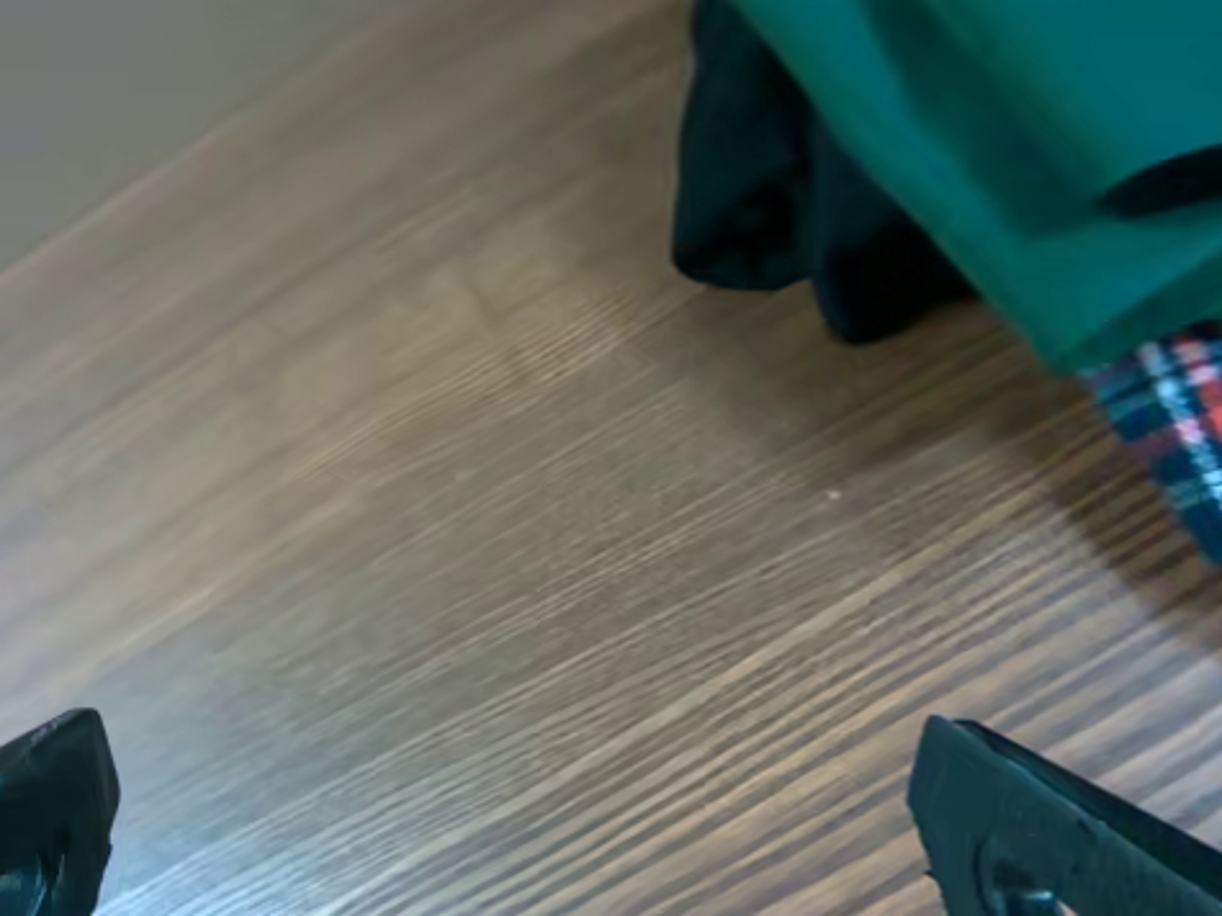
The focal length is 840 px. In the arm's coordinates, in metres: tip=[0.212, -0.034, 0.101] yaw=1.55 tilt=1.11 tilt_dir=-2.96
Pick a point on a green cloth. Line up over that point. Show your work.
Green cloth: pixel (1017, 104)
Going straight down, the gripper lands at: (731, 909)
Offset right in the image ≈ 0.091 m
Offset up in the image ≈ 0.125 m
Image right, in the arm's axes = (cos(yaw), sin(yaw)) = (cos(1.55), sin(1.55)) = (0.021, 1.000)
Image up, in the arm's axes = (-sin(yaw), cos(yaw)) = (-1.000, 0.021)
Move = offset right · image right + offset up · image up = 0.091 · (0.021, 1.000) + 0.125 · (-1.000, 0.021) = (-0.123, 0.094) m
Target = tip + move = (0.212, -0.034) + (-0.123, 0.094) = (0.089, 0.060) m
Length of the move = √((-0.123)² + 0.094²) = 0.155 m
Lined up to begin with (within 0.02 m)? 0.155 ≥ 0.02, so no
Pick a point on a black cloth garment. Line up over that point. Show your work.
Black cloth garment: pixel (788, 219)
Going straight down, the gripper lands at: (731, 909)
Offset right in the image ≈ 0.047 m
Offset up in the image ≈ 0.183 m
Image right, in the arm's axes = (cos(yaw), sin(yaw)) = (cos(1.55), sin(1.55)) = (0.021, 1.000)
Image up, in the arm's axes = (-sin(yaw), cos(yaw)) = (-1.000, 0.021)
Move = offset right · image right + offset up · image up = 0.047 · (0.021, 1.000) + 0.183 · (-1.000, 0.021) = (-0.182, 0.051) m
Target = tip + move = (0.212, -0.034) + (-0.182, 0.051) = (0.030, 0.017) m
Length of the move = √((-0.182)² + 0.051²) = 0.189 m
Lined up to begin with (within 0.02 m)? 0.189 ≥ 0.02, so no
